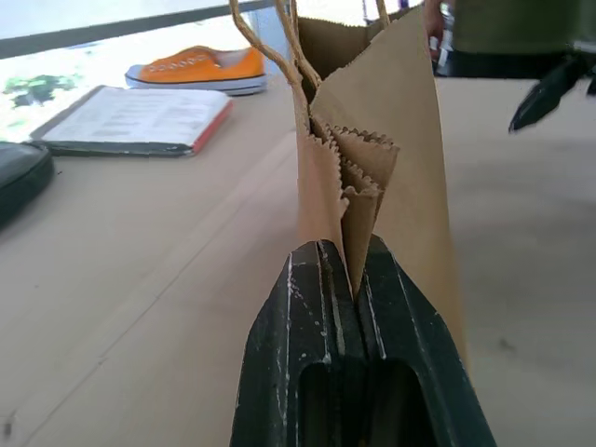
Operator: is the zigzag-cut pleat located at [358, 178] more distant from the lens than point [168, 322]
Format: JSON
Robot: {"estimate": false}
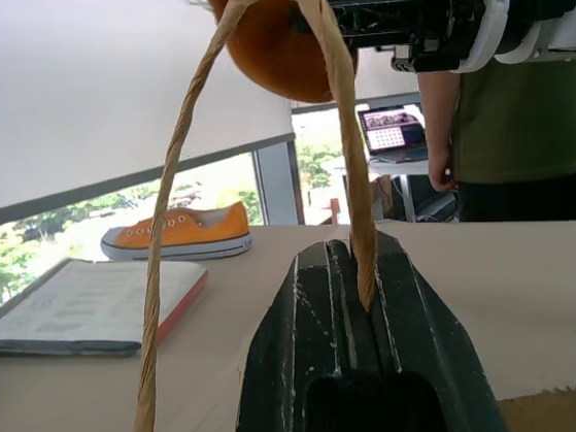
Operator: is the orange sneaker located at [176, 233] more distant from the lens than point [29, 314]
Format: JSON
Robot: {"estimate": true}
